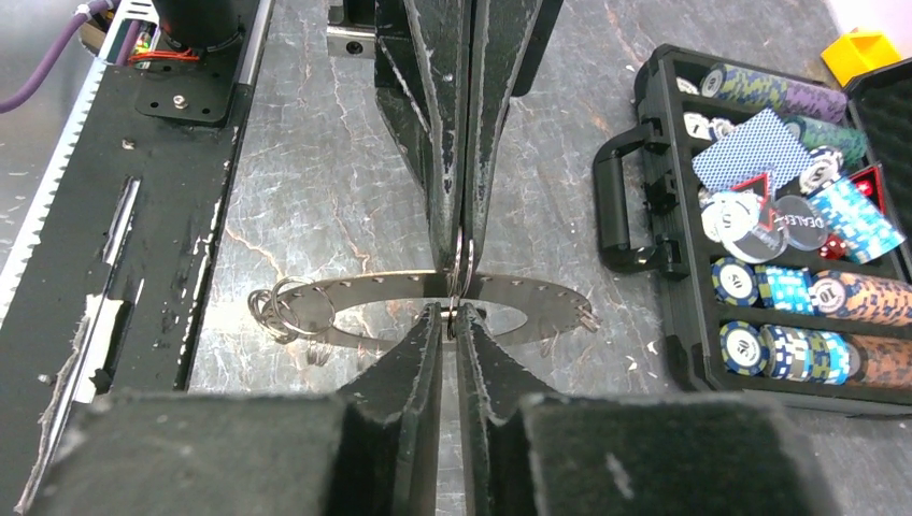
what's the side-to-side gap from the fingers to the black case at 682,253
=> 7.1in to the right.
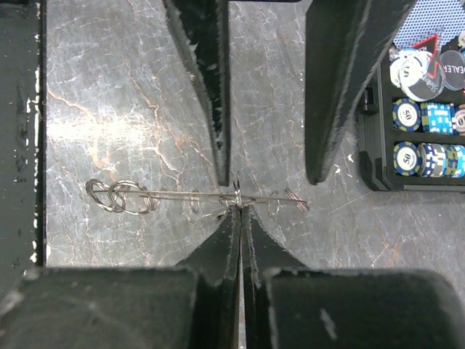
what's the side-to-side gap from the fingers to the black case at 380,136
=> 6.1in to the right.
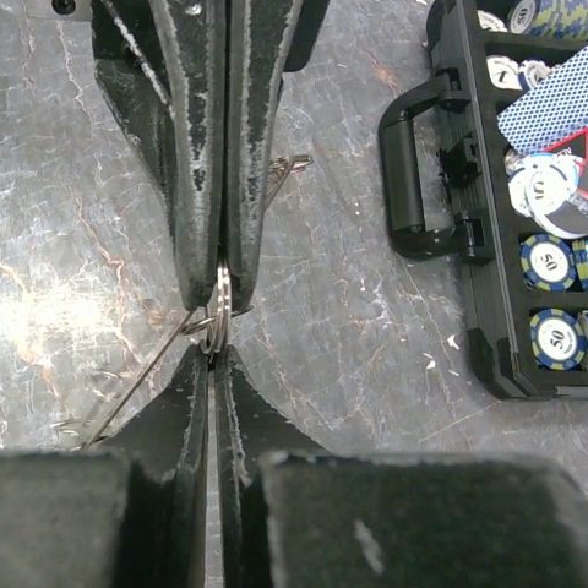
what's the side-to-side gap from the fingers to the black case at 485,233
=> 7.1in to the right.
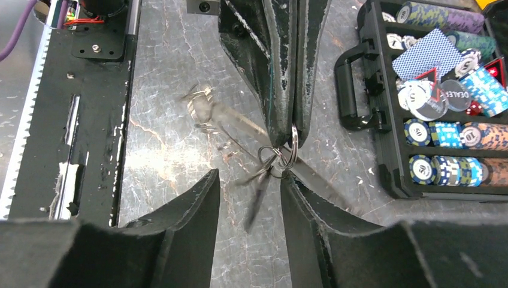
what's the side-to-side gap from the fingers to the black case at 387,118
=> 7.4in to the right.
